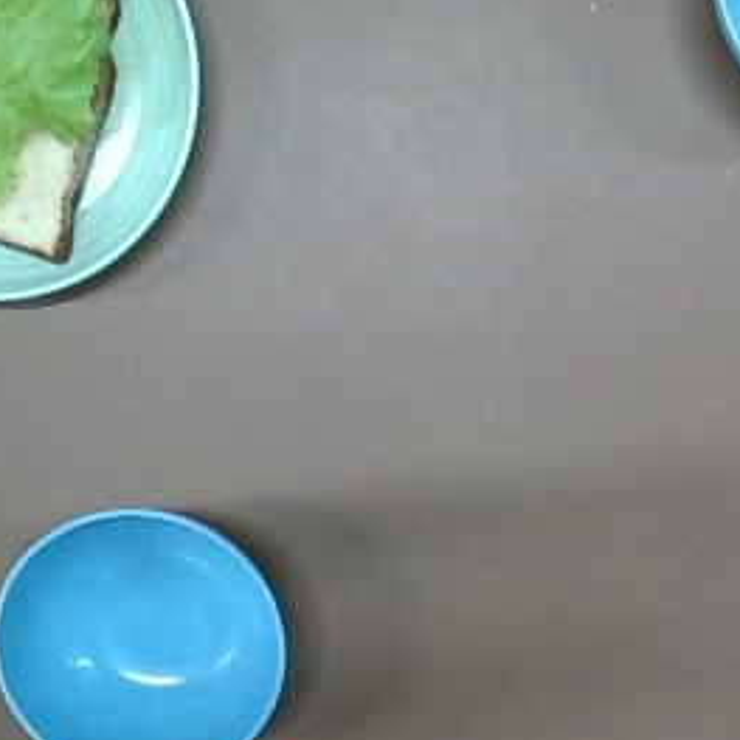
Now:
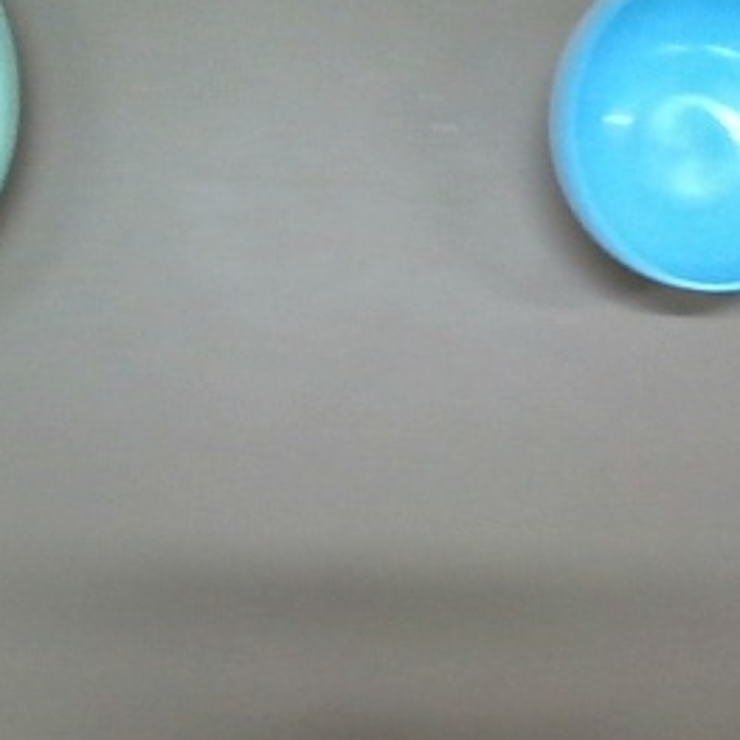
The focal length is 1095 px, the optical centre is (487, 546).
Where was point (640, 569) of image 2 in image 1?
out of view
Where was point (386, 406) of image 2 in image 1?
[573, 283]
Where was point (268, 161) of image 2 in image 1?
[434, 67]
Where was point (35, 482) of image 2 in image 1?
[266, 404]
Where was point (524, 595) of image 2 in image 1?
[722, 440]
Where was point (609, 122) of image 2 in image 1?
out of view
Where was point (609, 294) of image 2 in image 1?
out of view
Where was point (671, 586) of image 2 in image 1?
out of view
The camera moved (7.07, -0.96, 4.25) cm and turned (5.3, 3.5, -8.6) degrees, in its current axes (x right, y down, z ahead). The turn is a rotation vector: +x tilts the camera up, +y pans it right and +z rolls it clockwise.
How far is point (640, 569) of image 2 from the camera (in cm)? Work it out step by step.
Same point in image 1: out of view, so can't triangulate
Estimated depth ≈ 52.2 cm
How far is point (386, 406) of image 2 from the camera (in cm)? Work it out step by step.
Same point in image 1: (573, 283)
Lens distortion: small
Without the rotation = (573, 283) rotated by (-5.3, -3.5, 8.6) degrees = (535, 399)
Disparity in x = 535 - 386 = 149 px
Pixels from centre = 535 - 487 = 48 px
Depth = (focal length × move right - pixels from centre × move ahead) / disparity = (1095 × 7.07 - 48 × 4.25) / 149 = (7741.65 - 204) / 149 = 7537.65 / 149 = 50.6 cm
